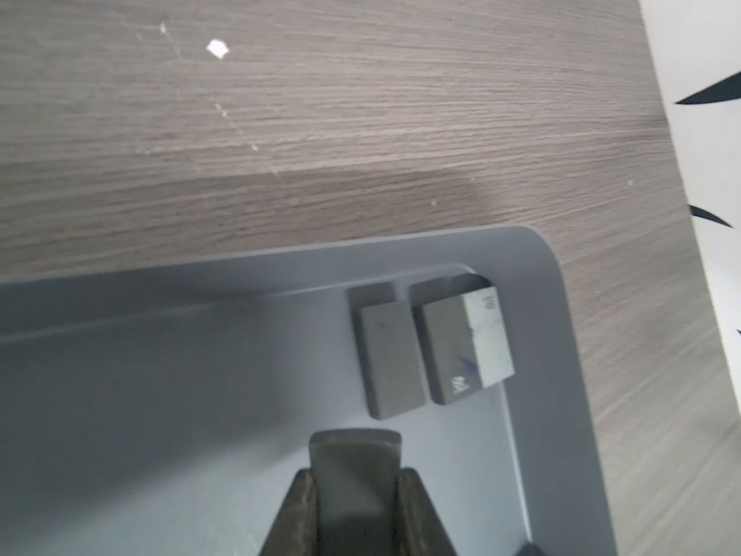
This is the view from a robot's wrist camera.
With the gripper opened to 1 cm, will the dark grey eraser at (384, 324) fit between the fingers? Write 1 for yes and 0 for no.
0
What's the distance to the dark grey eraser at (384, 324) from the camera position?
15.1 cm
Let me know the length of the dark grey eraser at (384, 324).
4.6 cm
